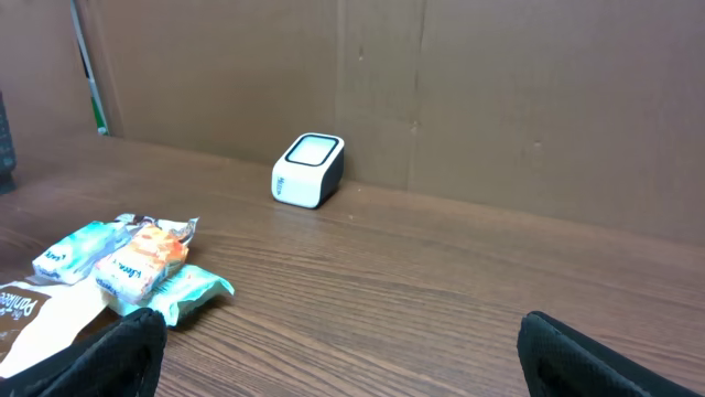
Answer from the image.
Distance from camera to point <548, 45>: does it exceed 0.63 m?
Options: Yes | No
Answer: No
